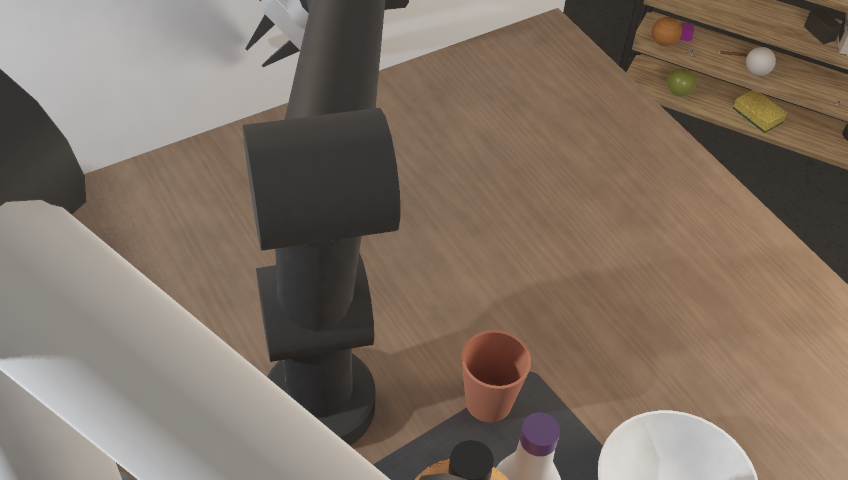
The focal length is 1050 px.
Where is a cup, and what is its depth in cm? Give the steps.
Position in the image: (494, 368)
Endpoints: (496, 330), (496, 421)
Apparent size = 421 − 330 = 91 px
True size ≈ 9.6 cm
Depth = focal length × true size ÷ apparent size = 1050 × 9.6 ÷ 91 = 110.8 cm
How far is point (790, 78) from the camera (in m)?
2.48
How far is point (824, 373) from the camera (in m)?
1.16
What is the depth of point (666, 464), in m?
1.07
